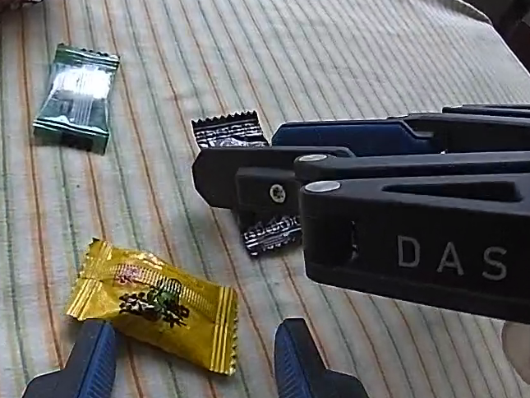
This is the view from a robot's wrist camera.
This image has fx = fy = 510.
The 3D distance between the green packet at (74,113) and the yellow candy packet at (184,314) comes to 7.8 cm.
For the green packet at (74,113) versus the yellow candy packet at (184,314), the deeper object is the green packet.
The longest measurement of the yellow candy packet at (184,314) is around 4.6 cm.
